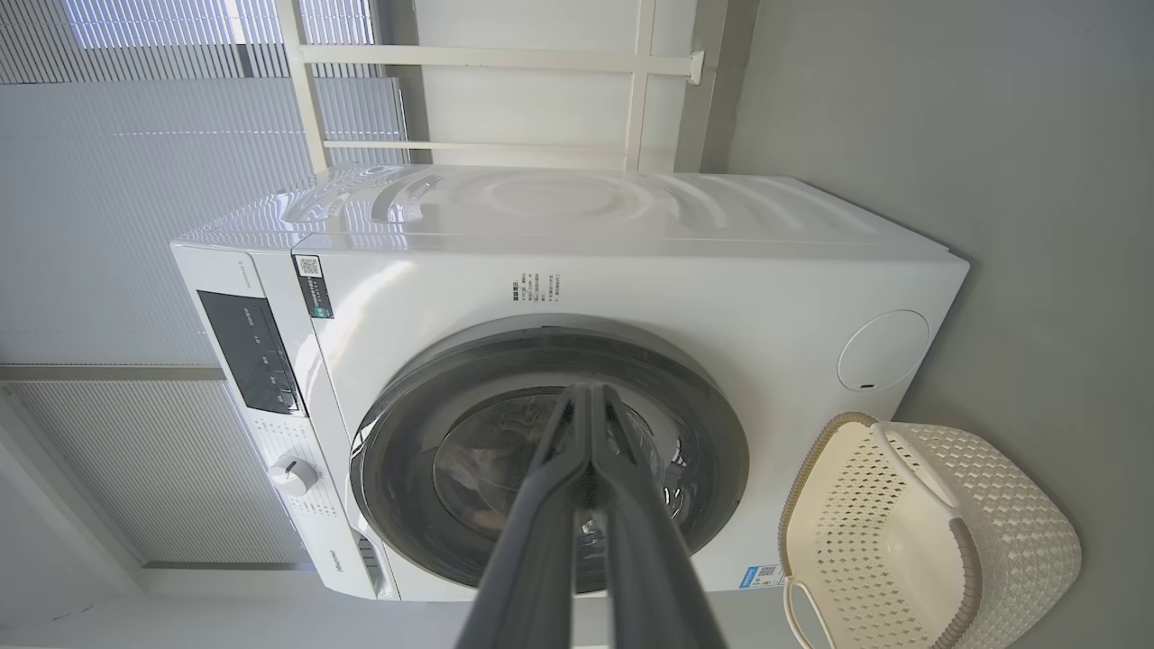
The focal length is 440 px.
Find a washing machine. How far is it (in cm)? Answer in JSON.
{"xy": [418, 294], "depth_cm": 41.4}
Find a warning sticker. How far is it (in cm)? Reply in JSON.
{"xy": [763, 575], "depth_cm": 68.7}
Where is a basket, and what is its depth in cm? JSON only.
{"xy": [931, 551], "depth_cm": 50.7}
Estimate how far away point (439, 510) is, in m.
0.553
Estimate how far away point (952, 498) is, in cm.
34.1
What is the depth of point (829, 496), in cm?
54.5
